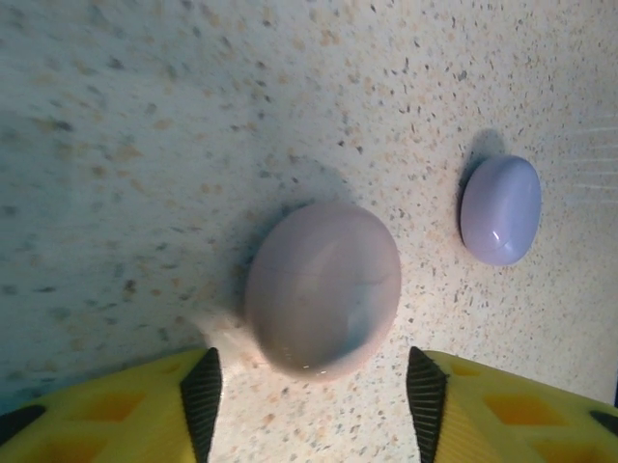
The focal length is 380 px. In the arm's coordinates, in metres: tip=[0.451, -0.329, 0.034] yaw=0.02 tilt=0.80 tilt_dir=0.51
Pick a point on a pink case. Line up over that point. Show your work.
Pink case: pixel (323, 290)
Going straight down, the gripper lands at: (314, 368)
Gap right in the picture: about 0.001 m
Gap up in the picture: about 0.020 m
Picture right, in the arm's axes = (cos(yaw), sin(yaw)) = (cos(0.02), sin(0.02)) = (1.000, 0.020)
Picture up, in the arm's axes = (-sin(yaw), cos(yaw)) = (-0.020, 1.000)
Move = gap right * picture right + gap up * picture up = 0.001 * (1.000, 0.020) + 0.020 * (-0.020, 1.000) = (0.001, 0.020) m
New position = tip + move = (0.451, -0.329) + (0.001, 0.020) = (0.452, -0.309) m
Distance to move = sqrt(0.001^2 + 0.020^2) = 0.02002 m
Lined up already (within 0.02 m)? 0.02002 >= 0.02, so no
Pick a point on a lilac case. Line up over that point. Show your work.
Lilac case: pixel (501, 208)
Going straight down, the gripper lands at: (314, 368)
Gap right in the picture: about 0.100 m
Gap up in the picture: about 0.035 m
Picture right, in the arm's axes = (cos(yaw), sin(yaw)) = (cos(0.02), sin(0.02)) = (1.000, 0.020)
Picture up, in the arm's axes = (-sin(yaw), cos(yaw)) = (-0.020, 1.000)
Move = gap right * picture right + gap up * picture up = 0.100 * (1.000, 0.020) + 0.035 * (-0.020, 1.000) = (0.099, 0.037) m
New position = tip + move = (0.451, -0.329) + (0.099, 0.037) = (0.550, -0.292) m
Distance to move = sqrt(0.099^2 + 0.037^2) = 0.106 m
Lined up already (within 0.02 m)? 0.106 >= 0.02, so no
